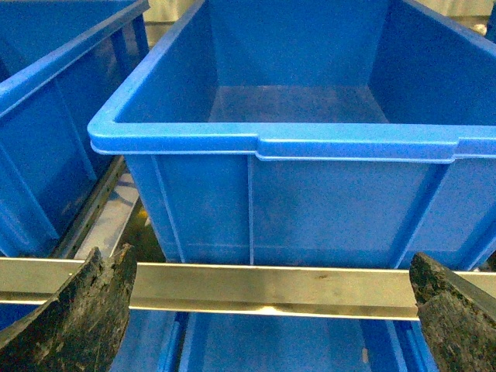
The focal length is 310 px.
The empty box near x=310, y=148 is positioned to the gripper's right.
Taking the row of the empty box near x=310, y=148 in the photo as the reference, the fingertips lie below it.
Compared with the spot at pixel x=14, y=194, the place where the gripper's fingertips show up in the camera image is lower.
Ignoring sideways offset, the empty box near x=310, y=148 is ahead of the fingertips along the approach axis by 9.2 cm.
